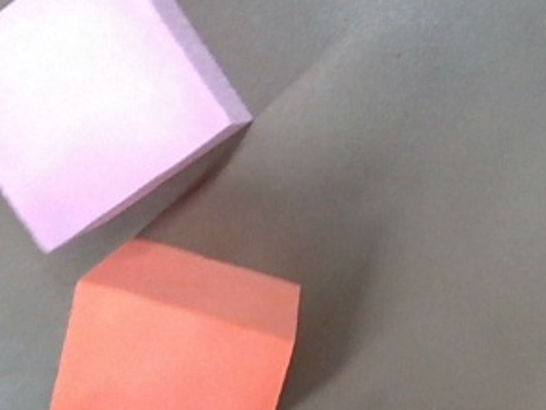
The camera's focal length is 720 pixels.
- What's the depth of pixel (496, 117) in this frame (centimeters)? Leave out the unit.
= 24.0
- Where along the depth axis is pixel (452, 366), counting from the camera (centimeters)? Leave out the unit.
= 25.4
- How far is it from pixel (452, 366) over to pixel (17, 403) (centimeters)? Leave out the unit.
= 15.9
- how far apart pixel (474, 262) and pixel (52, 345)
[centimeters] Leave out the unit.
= 15.4
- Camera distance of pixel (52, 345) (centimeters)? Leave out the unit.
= 26.5
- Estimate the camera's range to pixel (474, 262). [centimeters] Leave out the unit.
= 24.8
